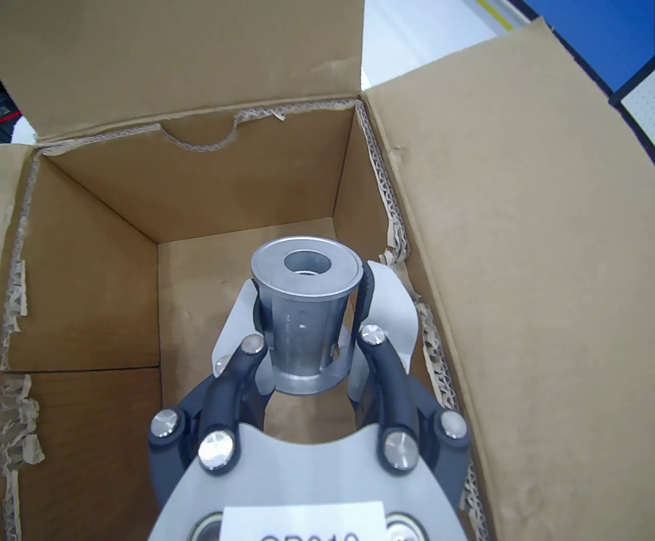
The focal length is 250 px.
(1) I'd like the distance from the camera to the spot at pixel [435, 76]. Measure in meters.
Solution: 0.158 m
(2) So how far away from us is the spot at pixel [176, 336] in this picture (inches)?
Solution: 10.4 in
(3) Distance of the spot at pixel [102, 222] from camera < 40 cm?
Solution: yes
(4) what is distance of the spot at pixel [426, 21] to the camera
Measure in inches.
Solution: 60.5 in
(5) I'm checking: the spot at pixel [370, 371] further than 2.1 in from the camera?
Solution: yes
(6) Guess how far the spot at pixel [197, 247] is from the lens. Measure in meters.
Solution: 0.297 m
